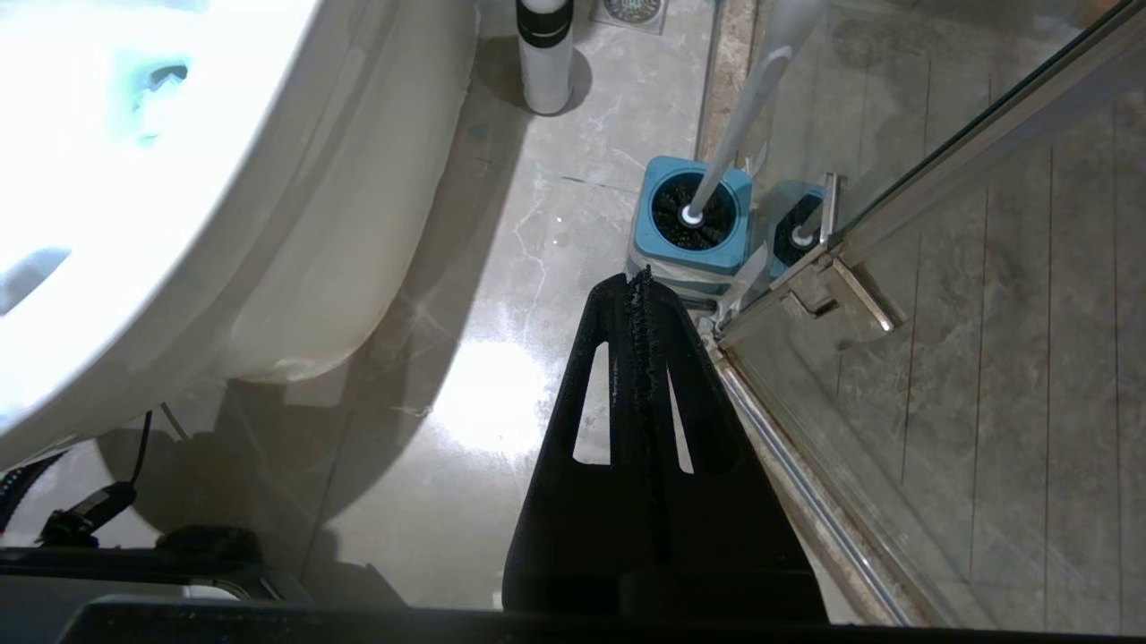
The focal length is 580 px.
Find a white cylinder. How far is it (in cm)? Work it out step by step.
Location: (555, 41)
Endpoints: (520, 57), (572, 56)
Span in the image = √((572 - 520)² + (57 - 56)²) = 52 px
Actual span ≈ 5.8 cm
Distance from the camera = focal length · actual span / span in the image = 580 · 5.8 / 52 = 64.7 cm
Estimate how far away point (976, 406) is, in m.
0.34
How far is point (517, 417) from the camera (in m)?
0.65
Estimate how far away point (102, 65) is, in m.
0.45
